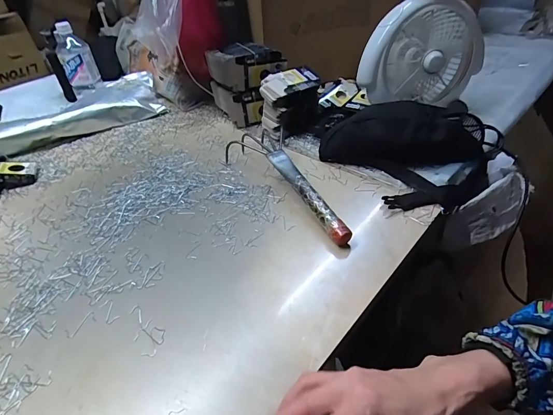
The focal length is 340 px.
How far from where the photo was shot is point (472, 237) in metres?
0.575

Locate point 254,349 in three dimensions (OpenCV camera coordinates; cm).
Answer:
(-2.4, 15.4, 36.6)

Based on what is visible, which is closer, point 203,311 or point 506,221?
point 203,311

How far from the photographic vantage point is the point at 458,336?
736mm

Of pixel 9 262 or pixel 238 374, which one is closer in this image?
pixel 238 374

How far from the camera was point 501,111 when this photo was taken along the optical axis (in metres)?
0.748

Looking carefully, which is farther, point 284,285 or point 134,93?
point 134,93

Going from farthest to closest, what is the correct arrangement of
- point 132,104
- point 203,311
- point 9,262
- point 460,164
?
point 132,104
point 460,164
point 9,262
point 203,311

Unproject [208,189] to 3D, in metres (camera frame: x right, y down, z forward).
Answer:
(-0.119, -0.031, 0.587)

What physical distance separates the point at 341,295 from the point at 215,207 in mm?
251

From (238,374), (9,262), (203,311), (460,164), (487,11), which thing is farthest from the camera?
(487,11)

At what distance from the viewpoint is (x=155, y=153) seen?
2.285ft

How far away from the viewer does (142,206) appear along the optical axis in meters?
0.565

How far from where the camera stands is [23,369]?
36.6 centimetres

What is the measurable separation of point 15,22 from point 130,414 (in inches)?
92.18

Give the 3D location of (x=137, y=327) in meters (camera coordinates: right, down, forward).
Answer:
(-0.164, 0.141, 0.397)

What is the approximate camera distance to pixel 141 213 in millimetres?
553

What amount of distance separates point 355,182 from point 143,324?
391 millimetres

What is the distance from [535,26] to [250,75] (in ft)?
3.573

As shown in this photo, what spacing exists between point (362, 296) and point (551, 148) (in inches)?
39.45

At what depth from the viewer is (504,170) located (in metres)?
0.569

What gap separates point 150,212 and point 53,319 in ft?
0.663

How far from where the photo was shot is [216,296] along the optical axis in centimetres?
42.4
